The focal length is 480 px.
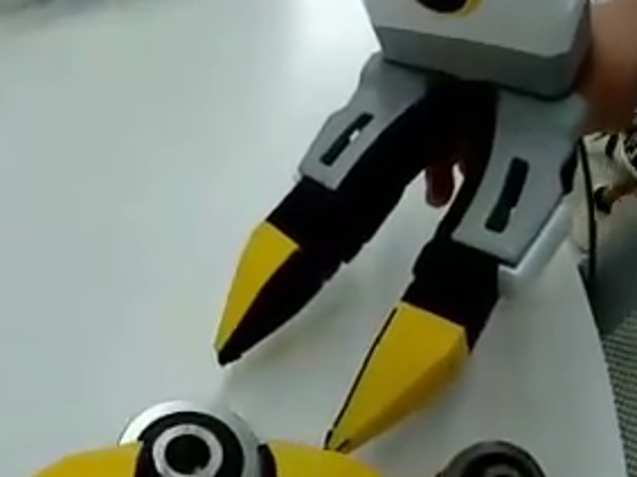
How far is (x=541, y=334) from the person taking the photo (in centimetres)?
21.0

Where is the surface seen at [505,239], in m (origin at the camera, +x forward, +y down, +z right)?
(0.127, 0.000, 0.053)

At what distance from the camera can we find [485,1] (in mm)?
119

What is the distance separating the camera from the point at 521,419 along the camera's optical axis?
171 mm

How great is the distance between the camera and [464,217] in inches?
5.29

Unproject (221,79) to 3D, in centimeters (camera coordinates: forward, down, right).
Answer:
(37.4, -13.2, -7.7)

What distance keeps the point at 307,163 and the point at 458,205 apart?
0.187 ft

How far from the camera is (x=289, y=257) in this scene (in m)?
0.156

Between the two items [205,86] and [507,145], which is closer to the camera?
[507,145]

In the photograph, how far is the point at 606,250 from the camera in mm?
253

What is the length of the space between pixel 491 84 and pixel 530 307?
0.401 ft

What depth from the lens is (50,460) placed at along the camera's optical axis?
0.123m

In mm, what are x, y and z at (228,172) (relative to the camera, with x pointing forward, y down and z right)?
(268, -38, -51)

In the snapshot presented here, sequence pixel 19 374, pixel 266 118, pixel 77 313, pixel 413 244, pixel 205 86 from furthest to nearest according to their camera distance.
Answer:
pixel 205 86 → pixel 266 118 → pixel 413 244 → pixel 77 313 → pixel 19 374

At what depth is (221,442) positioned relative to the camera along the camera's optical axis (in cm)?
12.5

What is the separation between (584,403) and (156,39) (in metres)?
0.484

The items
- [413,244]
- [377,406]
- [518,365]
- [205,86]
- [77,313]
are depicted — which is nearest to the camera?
[377,406]

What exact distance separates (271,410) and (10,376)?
0.315 feet

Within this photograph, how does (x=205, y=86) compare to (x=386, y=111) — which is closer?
(x=386, y=111)

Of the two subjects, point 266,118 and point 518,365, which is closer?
point 518,365

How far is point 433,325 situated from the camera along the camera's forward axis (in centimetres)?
12.5

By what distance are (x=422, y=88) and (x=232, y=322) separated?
0.340 ft

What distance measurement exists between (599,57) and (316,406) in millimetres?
175
